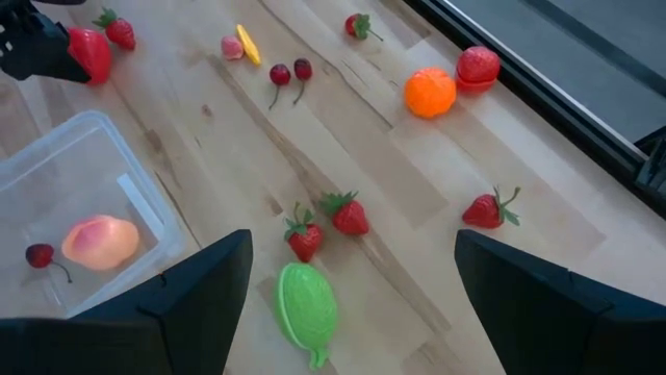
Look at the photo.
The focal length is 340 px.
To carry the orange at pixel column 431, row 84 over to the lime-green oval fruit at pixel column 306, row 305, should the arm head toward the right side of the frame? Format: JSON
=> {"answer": "no"}
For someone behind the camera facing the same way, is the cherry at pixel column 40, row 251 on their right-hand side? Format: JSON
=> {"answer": "no"}
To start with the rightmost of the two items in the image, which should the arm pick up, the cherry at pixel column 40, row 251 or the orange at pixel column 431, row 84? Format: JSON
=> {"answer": "the orange"}
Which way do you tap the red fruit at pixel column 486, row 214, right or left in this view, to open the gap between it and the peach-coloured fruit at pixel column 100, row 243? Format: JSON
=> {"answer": "right"}
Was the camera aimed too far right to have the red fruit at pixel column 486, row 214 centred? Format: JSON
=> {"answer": "no"}
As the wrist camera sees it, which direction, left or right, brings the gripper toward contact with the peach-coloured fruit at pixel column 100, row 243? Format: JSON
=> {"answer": "left"}
